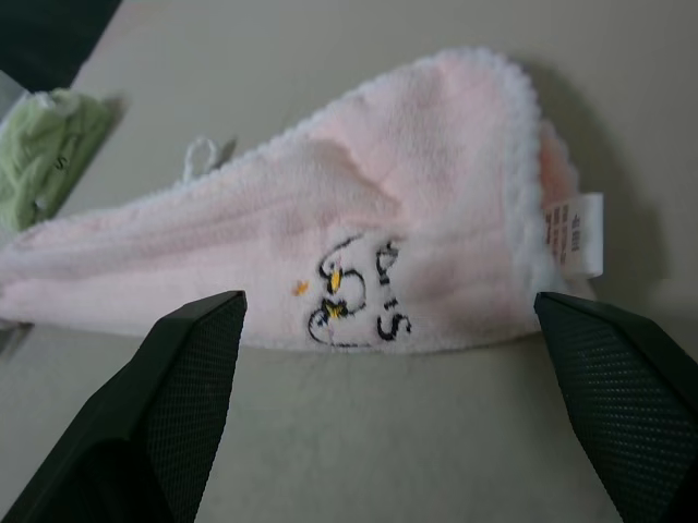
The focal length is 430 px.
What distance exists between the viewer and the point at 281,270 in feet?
0.580

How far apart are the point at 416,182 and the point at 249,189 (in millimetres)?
81

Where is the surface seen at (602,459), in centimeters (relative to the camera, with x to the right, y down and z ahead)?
(4.5, 3.5, 7.5)

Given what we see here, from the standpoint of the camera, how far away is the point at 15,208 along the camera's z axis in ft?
1.441

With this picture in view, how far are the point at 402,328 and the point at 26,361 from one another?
12.83 inches

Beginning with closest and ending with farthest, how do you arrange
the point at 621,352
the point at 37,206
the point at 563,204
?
the point at 621,352 < the point at 563,204 < the point at 37,206

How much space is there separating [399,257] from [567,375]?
0.204 ft

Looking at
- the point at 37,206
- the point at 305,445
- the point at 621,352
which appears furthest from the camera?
the point at 37,206

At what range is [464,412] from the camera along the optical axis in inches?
5.18

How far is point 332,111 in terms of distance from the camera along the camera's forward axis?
0.196 metres

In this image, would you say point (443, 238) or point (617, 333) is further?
point (443, 238)

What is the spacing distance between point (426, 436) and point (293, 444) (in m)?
0.055

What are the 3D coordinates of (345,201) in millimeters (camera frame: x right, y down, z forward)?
(0, -23, 166)

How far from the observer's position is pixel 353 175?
17.1 cm

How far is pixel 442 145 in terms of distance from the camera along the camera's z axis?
0.497ft

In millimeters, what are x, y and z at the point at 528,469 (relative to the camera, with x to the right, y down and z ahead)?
(48, 55, 113)

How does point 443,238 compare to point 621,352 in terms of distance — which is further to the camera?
point 443,238

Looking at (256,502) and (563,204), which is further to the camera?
(256,502)

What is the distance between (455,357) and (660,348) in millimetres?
75

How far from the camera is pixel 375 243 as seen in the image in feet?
0.487

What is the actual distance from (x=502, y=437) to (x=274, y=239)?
0.113 metres

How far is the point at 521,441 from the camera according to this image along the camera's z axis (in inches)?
4.63

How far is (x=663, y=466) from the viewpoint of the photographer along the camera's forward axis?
6.2 cm
